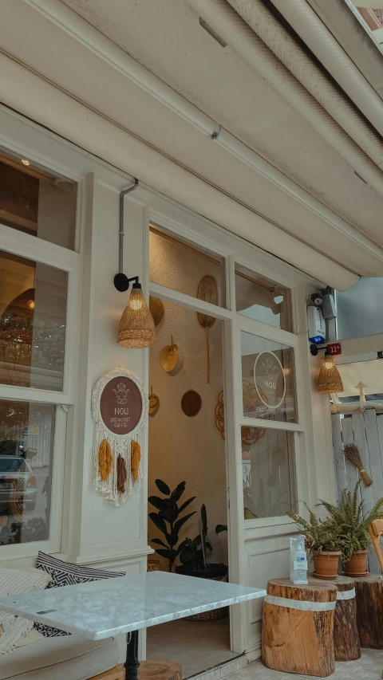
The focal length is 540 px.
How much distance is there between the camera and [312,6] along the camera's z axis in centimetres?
215

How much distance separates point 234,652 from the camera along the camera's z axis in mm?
3826

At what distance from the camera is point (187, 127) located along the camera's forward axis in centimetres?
293

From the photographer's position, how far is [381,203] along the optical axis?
3.69m

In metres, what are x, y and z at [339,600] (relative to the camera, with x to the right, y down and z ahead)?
(1.03, 1.82, 3.78)

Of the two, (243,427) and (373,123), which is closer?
(373,123)

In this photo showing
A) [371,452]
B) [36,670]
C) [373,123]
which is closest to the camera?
[36,670]

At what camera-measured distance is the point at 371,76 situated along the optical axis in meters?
2.49

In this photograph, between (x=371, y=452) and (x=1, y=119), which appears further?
(x=371, y=452)

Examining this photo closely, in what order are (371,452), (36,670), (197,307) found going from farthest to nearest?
1. (371,452)
2. (197,307)
3. (36,670)

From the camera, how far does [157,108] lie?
2.80m

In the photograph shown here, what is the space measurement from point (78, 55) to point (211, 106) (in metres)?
0.70

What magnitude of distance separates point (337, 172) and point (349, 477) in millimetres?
2888

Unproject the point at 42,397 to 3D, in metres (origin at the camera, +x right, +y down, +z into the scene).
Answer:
(-0.80, 0.31, 2.92)

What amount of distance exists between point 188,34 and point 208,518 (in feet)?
14.4

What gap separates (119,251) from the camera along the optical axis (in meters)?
3.41

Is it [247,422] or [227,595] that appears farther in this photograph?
[247,422]

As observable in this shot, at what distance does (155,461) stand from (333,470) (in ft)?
6.27

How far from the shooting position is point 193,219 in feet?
12.9

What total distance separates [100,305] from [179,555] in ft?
9.41

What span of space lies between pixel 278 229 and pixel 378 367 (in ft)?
5.93

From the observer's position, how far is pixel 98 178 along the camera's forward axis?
338 cm

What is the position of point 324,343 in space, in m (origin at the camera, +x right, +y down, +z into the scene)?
(1.26, 0.03, 5.12)
